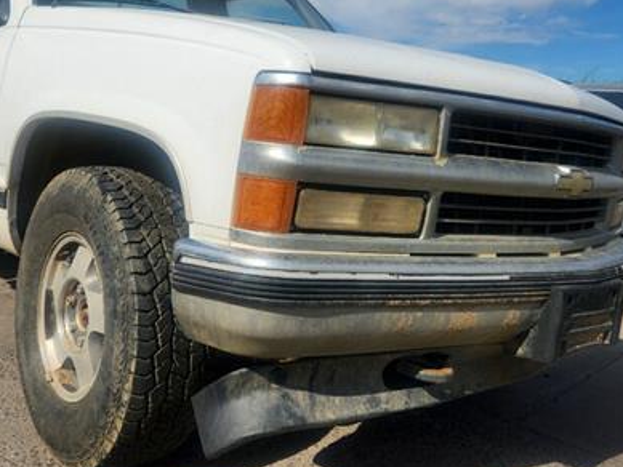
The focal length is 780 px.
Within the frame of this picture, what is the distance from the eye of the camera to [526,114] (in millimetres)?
2282

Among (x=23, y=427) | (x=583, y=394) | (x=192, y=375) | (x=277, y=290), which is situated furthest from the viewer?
(x=583, y=394)

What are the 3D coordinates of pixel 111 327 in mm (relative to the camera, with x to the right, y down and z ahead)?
(-555, 260, 2143)

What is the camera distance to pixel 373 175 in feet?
6.32

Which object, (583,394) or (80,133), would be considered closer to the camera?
(80,133)

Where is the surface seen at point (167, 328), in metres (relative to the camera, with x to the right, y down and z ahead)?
(-0.39, 0.26, 2.10)

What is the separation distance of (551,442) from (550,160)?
117 centimetres

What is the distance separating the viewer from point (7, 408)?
2.77 metres

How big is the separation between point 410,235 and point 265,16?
2.03m

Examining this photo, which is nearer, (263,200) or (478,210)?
(263,200)

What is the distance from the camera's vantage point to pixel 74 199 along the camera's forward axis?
7.67 feet

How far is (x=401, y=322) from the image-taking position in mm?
2000

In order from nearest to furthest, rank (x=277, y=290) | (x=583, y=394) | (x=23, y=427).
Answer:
(x=277, y=290)
(x=23, y=427)
(x=583, y=394)

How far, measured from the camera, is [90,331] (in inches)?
92.1

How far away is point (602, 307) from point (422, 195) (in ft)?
2.62

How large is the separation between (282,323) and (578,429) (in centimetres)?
185

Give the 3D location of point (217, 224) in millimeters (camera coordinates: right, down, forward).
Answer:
(-232, -22, 1902)

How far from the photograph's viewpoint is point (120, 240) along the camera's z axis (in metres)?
2.12

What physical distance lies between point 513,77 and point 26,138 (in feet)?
5.41

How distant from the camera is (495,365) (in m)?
2.41

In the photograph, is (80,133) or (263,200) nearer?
(263,200)

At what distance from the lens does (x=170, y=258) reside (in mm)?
2113

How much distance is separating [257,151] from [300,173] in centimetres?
12
